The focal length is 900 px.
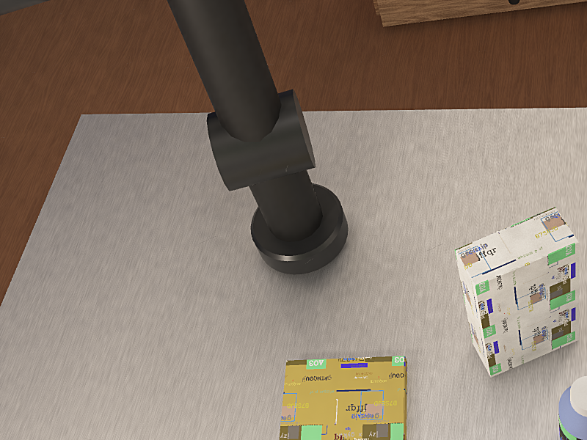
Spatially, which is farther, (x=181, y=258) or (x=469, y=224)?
(x=181, y=258)

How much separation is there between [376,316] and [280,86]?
1343 millimetres

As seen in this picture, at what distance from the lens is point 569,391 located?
747 mm

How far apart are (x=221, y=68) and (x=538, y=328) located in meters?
0.364

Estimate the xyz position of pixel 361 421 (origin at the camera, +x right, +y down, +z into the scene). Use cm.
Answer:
(6.4, 18.9, 85.0)

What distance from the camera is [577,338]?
0.853 meters

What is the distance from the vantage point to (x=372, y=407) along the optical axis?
855mm

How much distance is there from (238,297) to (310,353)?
0.111 meters

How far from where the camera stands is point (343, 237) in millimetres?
975

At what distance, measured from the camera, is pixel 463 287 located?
786 mm

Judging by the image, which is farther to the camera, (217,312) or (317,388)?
(217,312)

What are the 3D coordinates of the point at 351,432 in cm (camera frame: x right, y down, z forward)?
(5.4, 19.9, 84.6)

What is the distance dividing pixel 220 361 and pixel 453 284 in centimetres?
25.3

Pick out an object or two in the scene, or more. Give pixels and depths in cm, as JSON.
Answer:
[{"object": "box", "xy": [522, 290], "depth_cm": 75.2}]

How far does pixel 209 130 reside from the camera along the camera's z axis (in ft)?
2.774

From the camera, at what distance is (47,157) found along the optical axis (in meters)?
2.257

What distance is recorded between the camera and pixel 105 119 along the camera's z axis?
119.5 cm

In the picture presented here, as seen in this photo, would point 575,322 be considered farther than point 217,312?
No
